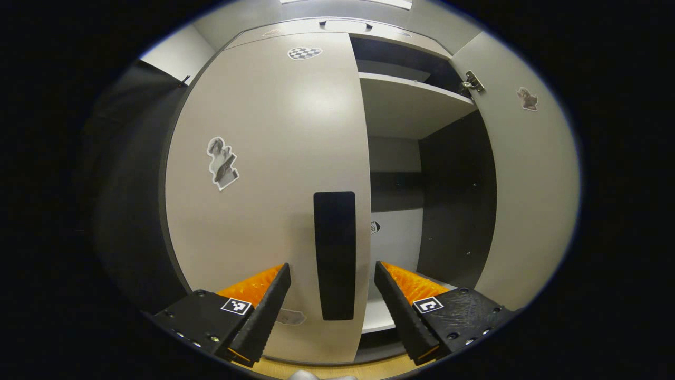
farther of the surface at (234, 186) and the surface at (423, 162): surface at (423, 162)
the surface at (423, 162) / the surface at (204, 178) distance (cm): 50.0
the surface at (403, 291) camera distance (cm): 8.8
range to the surface at (427, 110) (cm): 25.7
depth of the surface at (318, 294) (cm): 15.5
camera-to-surface at (254, 117) distance (cm): 15.1
the surface at (204, 178) depth from viewpoint (cm): 14.3
